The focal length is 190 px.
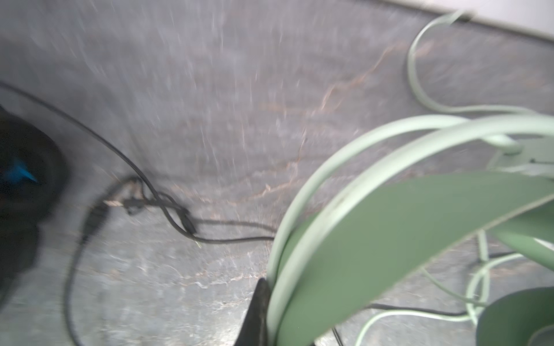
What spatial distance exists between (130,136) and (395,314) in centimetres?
35.1

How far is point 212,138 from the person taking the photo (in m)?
0.225

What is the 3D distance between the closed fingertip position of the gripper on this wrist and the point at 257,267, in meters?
0.123

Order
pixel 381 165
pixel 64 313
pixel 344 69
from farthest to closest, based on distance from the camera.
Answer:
pixel 344 69
pixel 64 313
pixel 381 165

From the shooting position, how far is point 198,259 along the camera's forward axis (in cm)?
20.4

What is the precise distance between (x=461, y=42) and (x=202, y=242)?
1.430 feet

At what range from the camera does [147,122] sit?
0.721ft

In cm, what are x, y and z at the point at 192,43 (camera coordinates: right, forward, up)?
(-10.3, 24.0, 15.5)

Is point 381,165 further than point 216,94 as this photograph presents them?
No

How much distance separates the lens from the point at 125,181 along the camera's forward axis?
206 mm

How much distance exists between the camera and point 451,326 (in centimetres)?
22.1

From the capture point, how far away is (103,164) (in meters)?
0.208

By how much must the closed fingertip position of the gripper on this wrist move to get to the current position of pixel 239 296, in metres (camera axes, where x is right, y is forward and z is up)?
(-0.037, 0.109, -0.068)

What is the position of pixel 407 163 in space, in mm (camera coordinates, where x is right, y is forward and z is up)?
(42, 61, 4)

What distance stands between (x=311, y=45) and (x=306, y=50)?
1.0cm

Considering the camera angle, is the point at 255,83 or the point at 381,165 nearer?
the point at 381,165

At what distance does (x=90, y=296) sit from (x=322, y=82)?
335 millimetres

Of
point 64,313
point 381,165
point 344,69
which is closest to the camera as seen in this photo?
point 381,165

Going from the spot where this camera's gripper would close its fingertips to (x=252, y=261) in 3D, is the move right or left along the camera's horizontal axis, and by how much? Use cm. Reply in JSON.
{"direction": "left", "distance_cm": 2.4}

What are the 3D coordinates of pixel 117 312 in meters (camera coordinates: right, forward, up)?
(-0.156, 0.190, -0.126)

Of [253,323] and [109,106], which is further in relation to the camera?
[109,106]

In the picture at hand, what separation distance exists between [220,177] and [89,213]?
0.427ft

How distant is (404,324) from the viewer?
0.708 feet

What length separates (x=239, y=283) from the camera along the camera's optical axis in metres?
0.205

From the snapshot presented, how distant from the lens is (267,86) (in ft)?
0.791

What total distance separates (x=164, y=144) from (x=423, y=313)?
0.344m

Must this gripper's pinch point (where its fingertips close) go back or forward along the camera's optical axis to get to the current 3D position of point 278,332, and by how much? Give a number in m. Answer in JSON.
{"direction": "back", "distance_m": 0.030}
